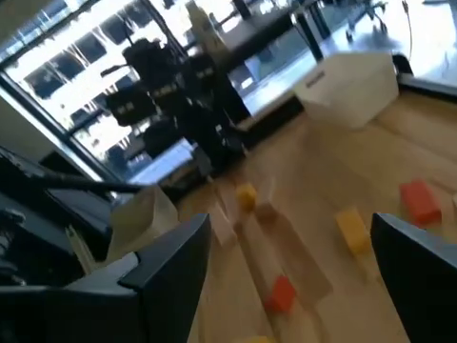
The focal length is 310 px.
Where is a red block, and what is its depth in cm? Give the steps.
Position in the image: (416, 194)
Edges: (407, 209), (433, 196)
Size in the image = √((433 − 407)² + (209 − 196)²) = 29 px
Actual size ≈ 3.2 cm
Depth = focal length × actual size / size in the image = 310 × 3.2 / 29 = 34.2 cm
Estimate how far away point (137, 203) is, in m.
0.69
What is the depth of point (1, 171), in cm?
59.3
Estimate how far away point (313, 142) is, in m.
0.62
